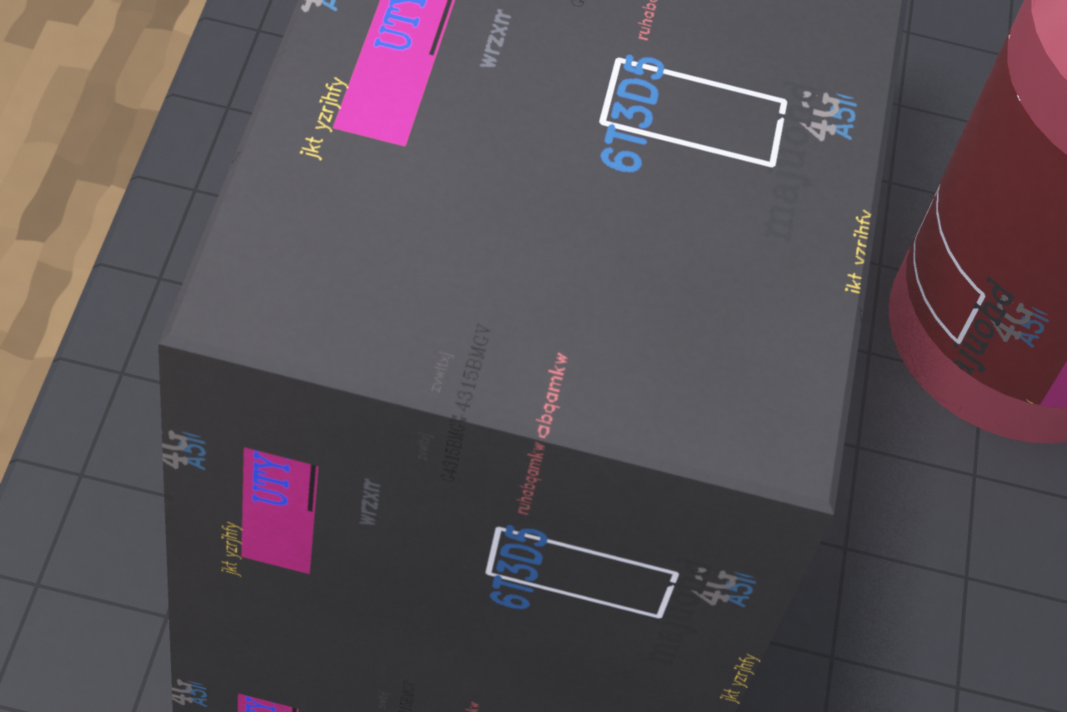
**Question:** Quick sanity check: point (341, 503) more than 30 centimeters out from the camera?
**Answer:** No

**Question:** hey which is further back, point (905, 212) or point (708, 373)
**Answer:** Point (905, 212)

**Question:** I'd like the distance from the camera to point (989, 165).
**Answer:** 41 centimeters

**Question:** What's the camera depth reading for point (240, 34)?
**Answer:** 50 centimeters

